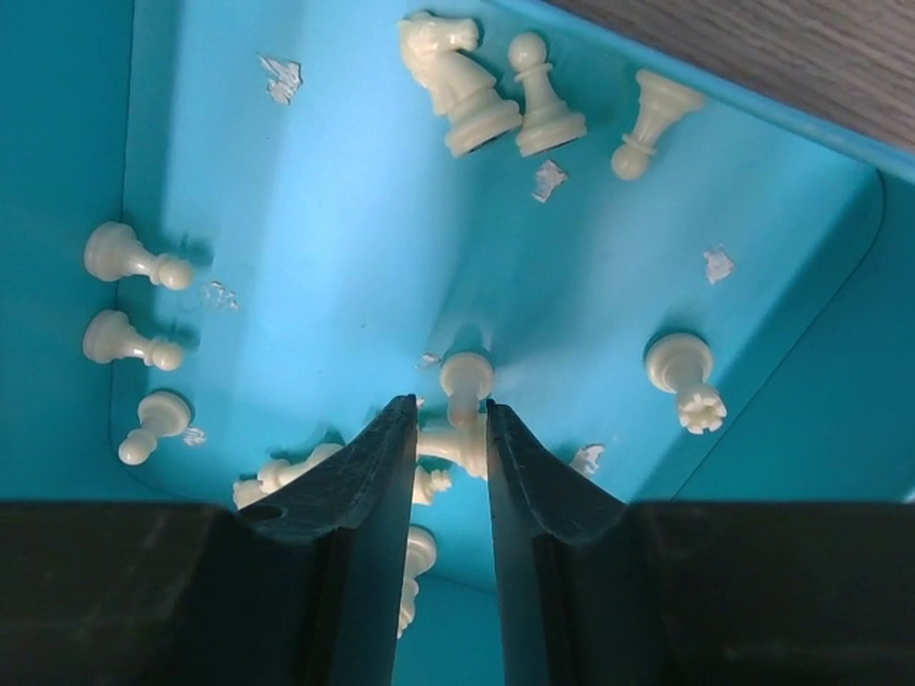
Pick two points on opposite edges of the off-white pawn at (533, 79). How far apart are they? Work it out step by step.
Physical span ≈ 2.4 cm
Endpoints: (519, 36), (556, 146)
Span in pixels = √((556 − 519)² + (146 − 36)²) = 116 px
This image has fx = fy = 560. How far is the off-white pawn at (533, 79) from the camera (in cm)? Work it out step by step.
Depth = focal length × physical span / span in pixels = 560 × 2.4 / 116 = 11.6 cm
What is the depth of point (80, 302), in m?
0.144
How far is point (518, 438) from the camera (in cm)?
11.1
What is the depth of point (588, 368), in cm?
16.2
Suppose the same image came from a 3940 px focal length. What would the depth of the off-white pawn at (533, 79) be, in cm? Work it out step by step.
Depth = focal length × physical span / span in pixels = 3940 × 2.4 / 116 = 81.5 cm
